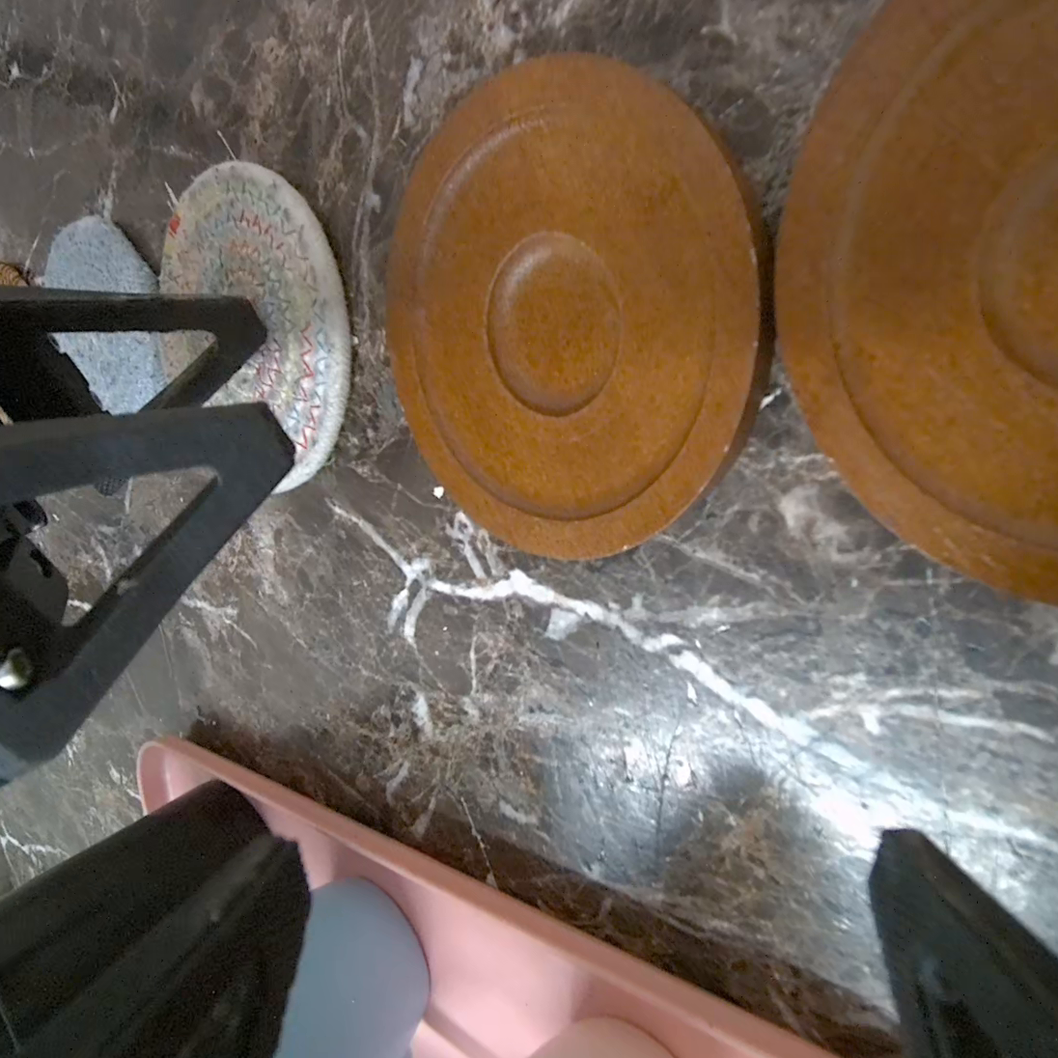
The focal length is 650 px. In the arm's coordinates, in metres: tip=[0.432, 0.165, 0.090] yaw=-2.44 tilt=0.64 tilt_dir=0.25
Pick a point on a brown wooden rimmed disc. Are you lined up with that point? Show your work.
Brown wooden rimmed disc: pixel (581, 345)
Going straight down, the gripper lands at: (756, 667)
Error right in the picture ≈ -0.044 m
Error up in the picture ≈ 0.071 m
Picture right, in the arm's axes = (cos(yaw), sin(yaw)) = (cos(-2.44), sin(-2.44)) = (-0.764, -0.645)
Picture up, in the arm's axes = (-sin(yaw), cos(yaw)) = (0.645, -0.764)
Move = error right * picture right + error up * picture up = -0.044 * (-0.764, -0.645) + 0.071 * (0.645, -0.764) = (0.079, -0.026) m
New position = tip + move = (0.432, 0.165) + (0.079, -0.026) = (0.511, 0.139) m
Distance to move = sqrt(0.079^2 + (-0.026)^2) = 0.083 m
Lined up (within 0.02 m)? 0.083 >= 0.02, so no
